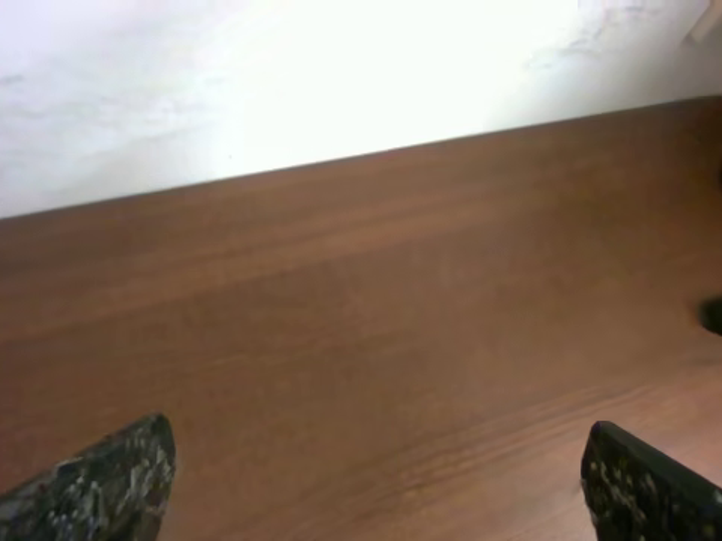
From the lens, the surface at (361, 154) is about 68 centimetres away.
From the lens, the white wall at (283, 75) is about 53 centimetres away.
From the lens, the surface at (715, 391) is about 56 centimetres away.
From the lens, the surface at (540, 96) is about 71 centimetres away.
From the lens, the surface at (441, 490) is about 47 centimetres away.
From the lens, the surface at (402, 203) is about 65 centimetres away.
